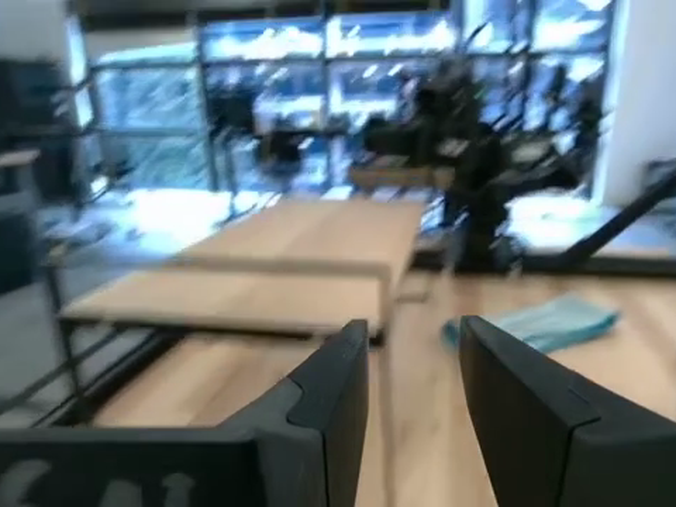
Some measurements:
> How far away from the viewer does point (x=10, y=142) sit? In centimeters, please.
366.3 cm.
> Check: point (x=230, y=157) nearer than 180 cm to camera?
No.
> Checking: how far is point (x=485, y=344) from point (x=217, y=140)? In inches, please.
183.5 in.
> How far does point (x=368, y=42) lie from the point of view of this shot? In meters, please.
3.997 m.
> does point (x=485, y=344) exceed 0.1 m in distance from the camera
No.
